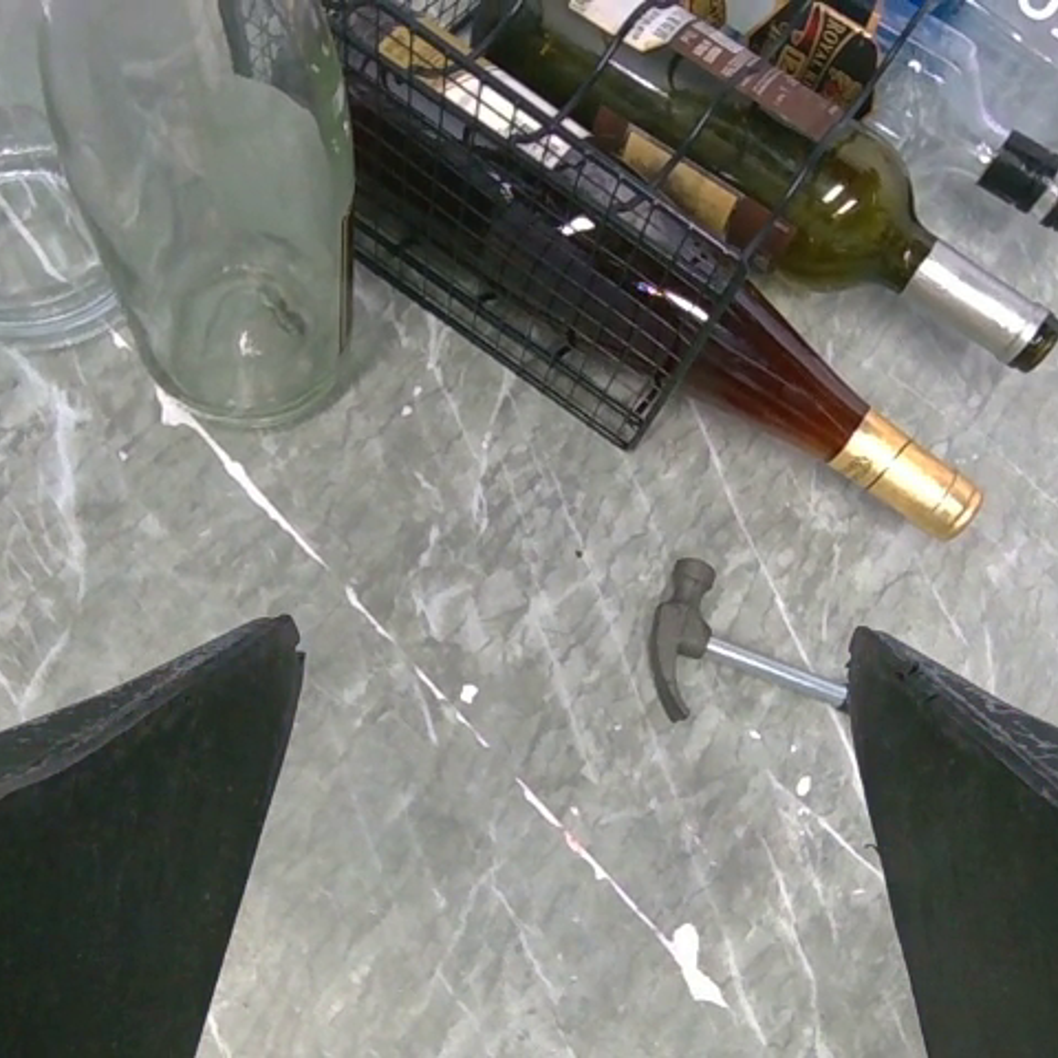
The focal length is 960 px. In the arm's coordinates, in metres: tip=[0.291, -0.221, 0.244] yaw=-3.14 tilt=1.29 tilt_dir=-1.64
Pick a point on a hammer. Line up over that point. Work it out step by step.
Hammer: pixel (679, 629)
Where the gripper would land: (448, 810)
Error right in the image ≈ 0.085 m
Error up in the image ≈ 0.072 m
Image right, in the arm's axes = (cos(yaw), sin(yaw)) = (cos(-3.14), sin(-3.14)) = (-1.000, -0.002)
Image up, in the arm's axes = (-sin(yaw), cos(yaw)) = (0.002, -1.000)
Move = error right × image right + error up × image up = 0.085 × (-1.000, -0.002) + 0.072 × (0.002, -1.000) = (-0.085, -0.072) m
Target = tip + move = (0.291, -0.221) + (-0.085, -0.072) = (0.206, -0.293) m
Distance to move = √((-0.085)² + (-0.072)²) = 0.111 m
Already lined up (within 0.02 m)? 0.111 ≥ 0.02, so no
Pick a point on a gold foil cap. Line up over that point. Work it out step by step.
Gold foil cap: pixel (913, 483)
Where the gripper would land: (448, 810)
Error right in the image ≈ 0.176 m
Error up in the image ≈ 0.132 m
Image right, in the arm's axes = (cos(yaw), sin(yaw)) = (cos(-3.14), sin(-3.14)) = (-1.000, -0.002)
Image up, in the arm's axes = (-sin(yaw), cos(yaw)) = (0.002, -1.000)
Move = error right × image right + error up × image up = 0.176 × (-1.000, -0.002) + 0.132 × (0.002, -1.000) = (-0.176, -0.132) m
Target = tip + move = (0.291, -0.221) + (-0.176, -0.132) = (0.115, -0.353) m
Distance to move = √((-0.176)² + (-0.132)²) = 0.220 m
Already lined up (within 0.02 m)? 0.220 ≥ 0.02, so no
